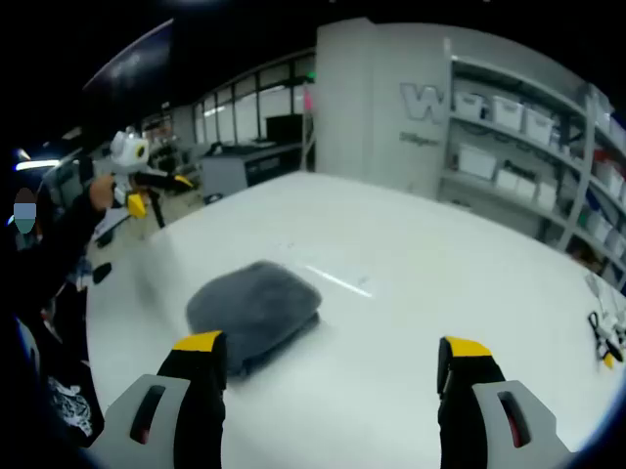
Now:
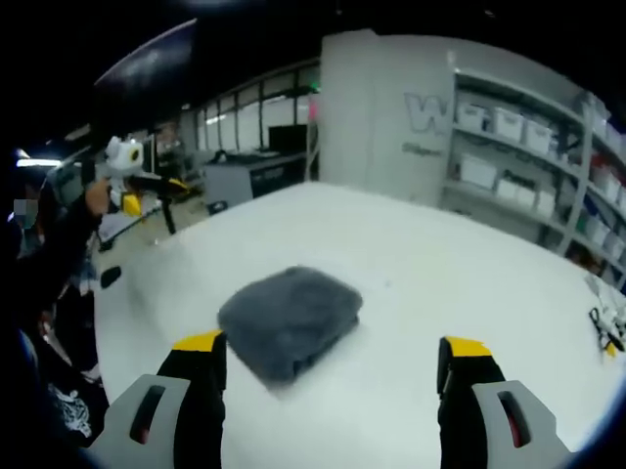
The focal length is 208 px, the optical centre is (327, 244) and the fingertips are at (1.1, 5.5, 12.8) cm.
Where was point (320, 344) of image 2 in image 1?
[273, 343]
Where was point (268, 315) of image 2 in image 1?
[225, 311]
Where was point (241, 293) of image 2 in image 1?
[206, 288]
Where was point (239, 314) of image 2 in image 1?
[202, 309]
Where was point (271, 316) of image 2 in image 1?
[230, 312]
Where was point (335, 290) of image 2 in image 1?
[293, 288]
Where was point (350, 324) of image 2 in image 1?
[309, 323]
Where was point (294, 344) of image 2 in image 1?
[249, 341]
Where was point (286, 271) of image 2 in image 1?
[251, 265]
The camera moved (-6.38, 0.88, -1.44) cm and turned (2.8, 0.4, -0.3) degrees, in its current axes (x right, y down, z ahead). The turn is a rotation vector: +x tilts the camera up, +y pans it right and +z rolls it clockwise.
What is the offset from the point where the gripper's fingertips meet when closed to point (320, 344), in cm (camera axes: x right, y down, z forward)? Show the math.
Match in image 1: (273, 343)
Lens distortion: too large to triangulate
Estimated depth ~ 25.3 cm
Right of the camera ~ -1.0 cm
Down from the camera ~ 13.3 cm
From the fingertips = (right, down, depth) - fingertips = (-1.0, 13.3, 25.3) - (1.1, 5.5, 12.8) = (-2.1, 7.8, 12.5) cm
If I closed now, would that point be between the fingertips? no
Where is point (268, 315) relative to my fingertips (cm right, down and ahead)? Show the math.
Match in image 1: (225, 311)
Lens distortion: too large to triangulate
Estimated depth ~ 26.7 cm
Right of the camera ~ -8.2 cm
Down from the camera ~ 9.8 cm
From the fingertips = (right, down, depth) - fingertips = (-8.2, 9.8, 26.7) - (1.1, 5.5, 12.8) = (-9.3, 4.3, 13.9) cm
If I closed now, would that point be between the fingertips? no
